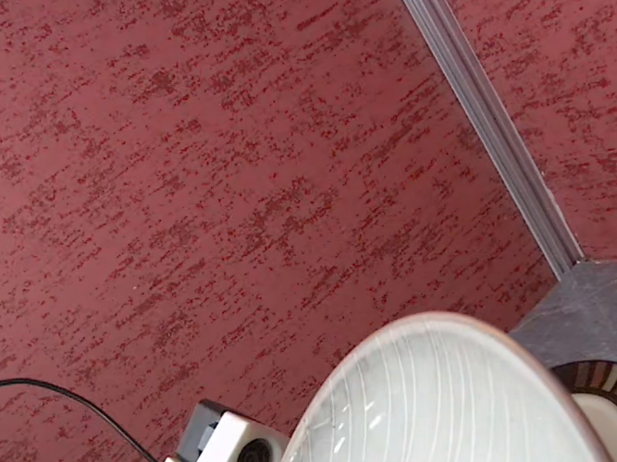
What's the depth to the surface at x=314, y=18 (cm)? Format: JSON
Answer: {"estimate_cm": 79.3}
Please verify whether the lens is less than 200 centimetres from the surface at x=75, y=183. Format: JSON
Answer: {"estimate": true}
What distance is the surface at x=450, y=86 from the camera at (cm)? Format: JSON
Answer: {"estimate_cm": 84.5}
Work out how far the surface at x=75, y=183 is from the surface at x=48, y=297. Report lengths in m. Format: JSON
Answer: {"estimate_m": 0.116}
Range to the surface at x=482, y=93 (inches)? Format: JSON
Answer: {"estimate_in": 32.8}
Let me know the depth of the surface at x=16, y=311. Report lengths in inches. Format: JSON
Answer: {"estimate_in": 26.9}
